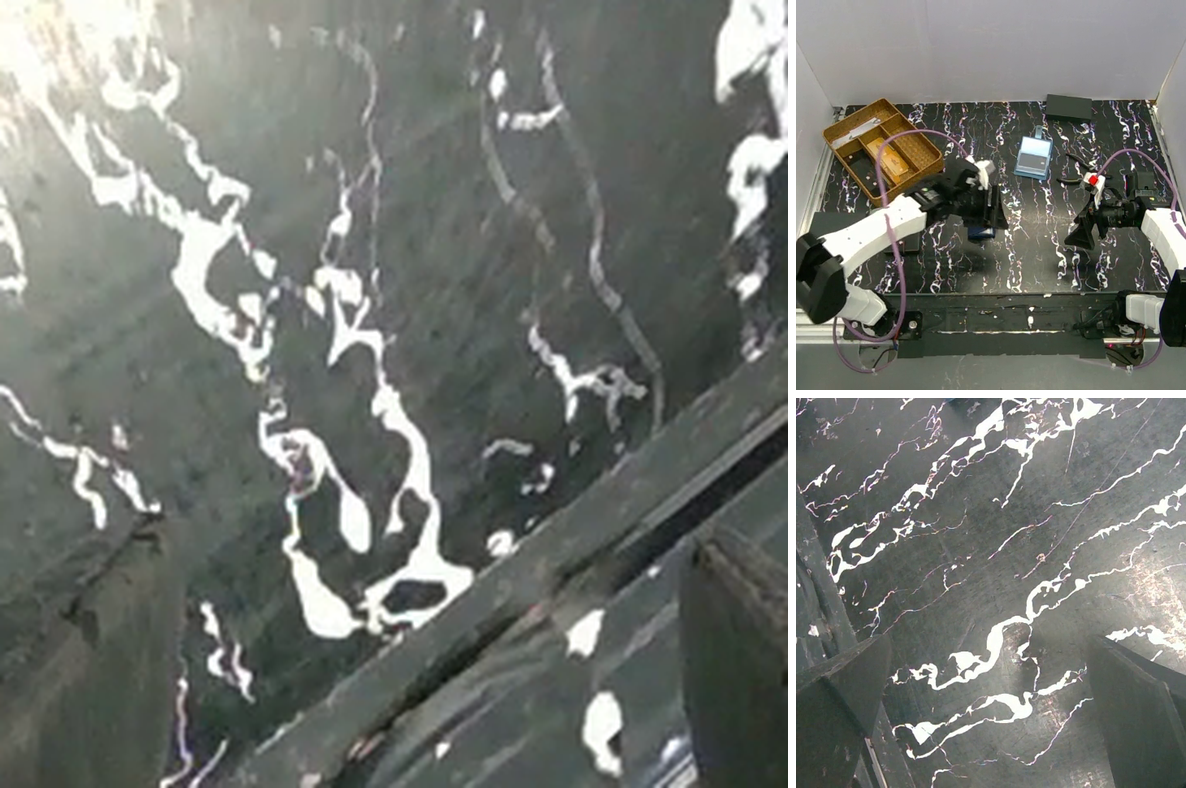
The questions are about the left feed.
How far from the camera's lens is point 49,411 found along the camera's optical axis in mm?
270

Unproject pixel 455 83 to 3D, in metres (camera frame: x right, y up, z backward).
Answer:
(0.013, 0.062, -0.296)

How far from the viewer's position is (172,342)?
0.916 ft

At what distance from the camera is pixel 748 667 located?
4.55 inches

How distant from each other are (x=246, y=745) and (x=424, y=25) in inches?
6.13

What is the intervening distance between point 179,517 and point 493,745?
4.66 inches

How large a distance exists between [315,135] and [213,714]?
123mm

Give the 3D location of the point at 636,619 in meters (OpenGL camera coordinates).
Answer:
(0.063, -0.059, -0.384)

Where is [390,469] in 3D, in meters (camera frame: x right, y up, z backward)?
(0.000, -0.016, -0.318)

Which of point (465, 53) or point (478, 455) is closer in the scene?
point (465, 53)

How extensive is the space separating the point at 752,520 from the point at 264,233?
7.07 inches

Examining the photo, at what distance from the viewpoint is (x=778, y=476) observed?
397 mm

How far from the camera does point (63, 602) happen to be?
0.387 ft

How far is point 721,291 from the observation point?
0.358 metres

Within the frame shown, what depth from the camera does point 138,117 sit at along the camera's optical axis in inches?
10.30

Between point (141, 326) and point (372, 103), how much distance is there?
0.205 ft

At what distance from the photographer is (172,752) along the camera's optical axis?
309mm

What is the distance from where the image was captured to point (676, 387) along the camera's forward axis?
0.360m

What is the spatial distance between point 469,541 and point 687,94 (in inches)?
4.45

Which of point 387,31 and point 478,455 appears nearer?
point 387,31
